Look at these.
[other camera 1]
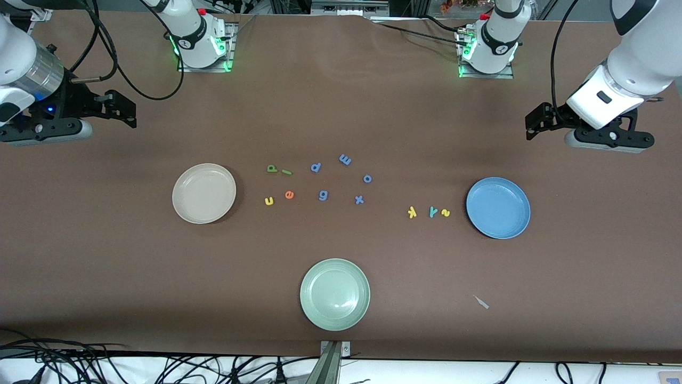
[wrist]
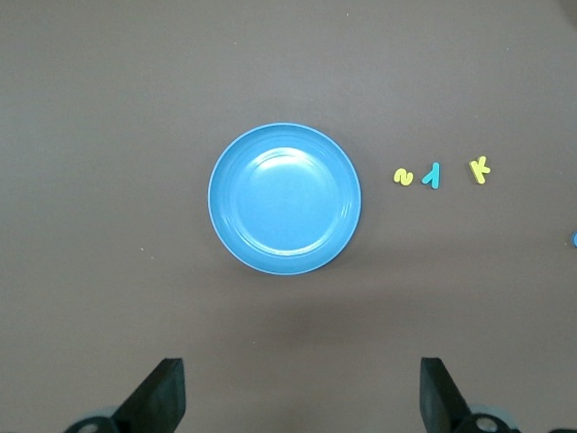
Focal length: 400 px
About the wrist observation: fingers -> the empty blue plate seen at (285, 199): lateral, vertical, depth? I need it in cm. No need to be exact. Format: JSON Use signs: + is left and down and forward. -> {"left_cm": 5, "down_cm": -5, "forward_cm": 38}
